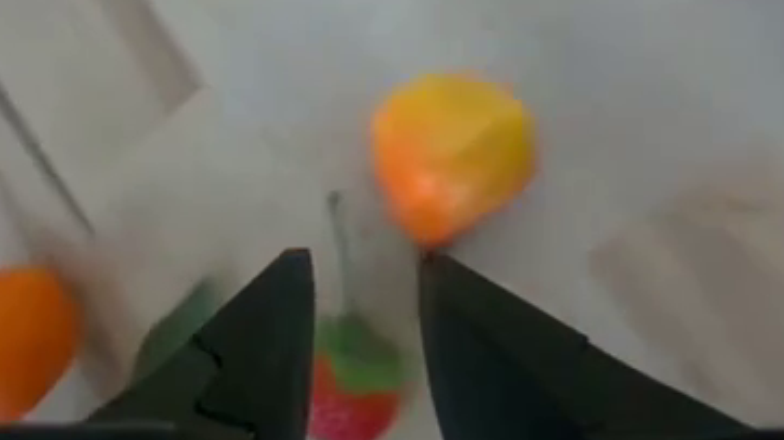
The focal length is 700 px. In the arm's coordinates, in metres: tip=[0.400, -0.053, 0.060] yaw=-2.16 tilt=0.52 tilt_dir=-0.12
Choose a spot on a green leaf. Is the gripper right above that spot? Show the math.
Green leaf: at (362, 354)
Where the gripper would land: (403, 267)
Gap right in the image ≈ -0.008 m
Gap up in the image ≈ -0.019 m
Image right, in the arm's axes = (cos(yaw), sin(yaw)) = (cos(-2.16), sin(-2.16)) = (-0.556, -0.831)
Image up, in the arm's axes = (-sin(yaw), cos(yaw)) = (0.831, -0.556)
Move = gap right × image right + gap up × image up = -0.008 × (-0.556, -0.831) + (-0.019) × (0.831, -0.556) = (-0.011, 0.017) m
Target = tip + move = (0.400, -0.053) + (-0.011, 0.017) = (0.389, -0.036) m
Length of the move = √((-0.011)² + 0.017²) = 0.02025 m
Lined up (within 0.02 m)? 0.02025 ≥ 0.02, so no
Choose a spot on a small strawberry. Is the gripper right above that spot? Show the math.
Small strawberry: at (351, 419)
Where the gripper would land: (403, 267)
Gap right in the image ≈ -0.009 m
Gap up in the image ≈ -0.030 m
Image right, in the arm's axes = (cos(yaw), sin(yaw)) = (cos(-2.16), sin(-2.16)) = (-0.556, -0.831)
Image up, in the arm's axes = (-sin(yaw), cos(yaw)) = (0.831, -0.556)
Move = gap right × image right + gap up × image up = -0.009 × (-0.556, -0.831) + (-0.030) × (0.831, -0.556) = (-0.020, 0.024) m
Target = tip + move = (0.400, -0.053) + (-0.020, 0.024) = (0.380, -0.029) m
Length of the move = √((-0.020)² + 0.024²) = 0.031 m
Lined up (within 0.02 m)? 0.031 ≥ 0.02, so no
